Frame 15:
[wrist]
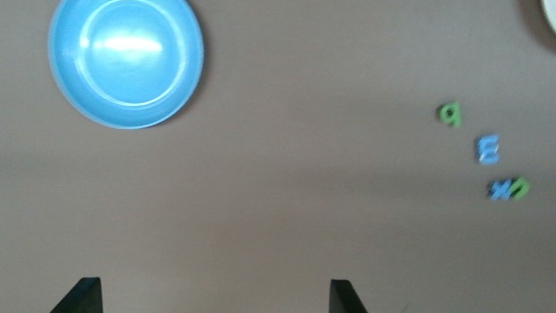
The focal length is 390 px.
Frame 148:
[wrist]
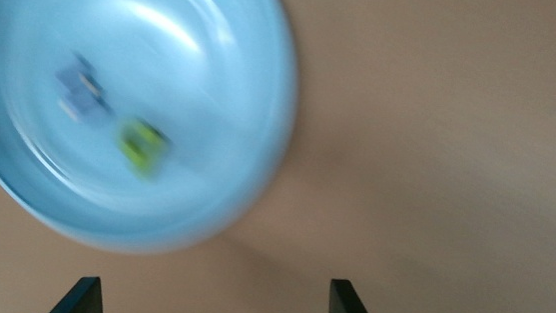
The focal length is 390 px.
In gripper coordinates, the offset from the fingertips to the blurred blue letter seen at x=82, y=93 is 8.6cm left, 9.3cm up and 8.0cm forward.
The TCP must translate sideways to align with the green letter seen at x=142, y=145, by 4.9cm left.
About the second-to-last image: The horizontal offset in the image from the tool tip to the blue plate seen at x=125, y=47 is 14.2cm left.
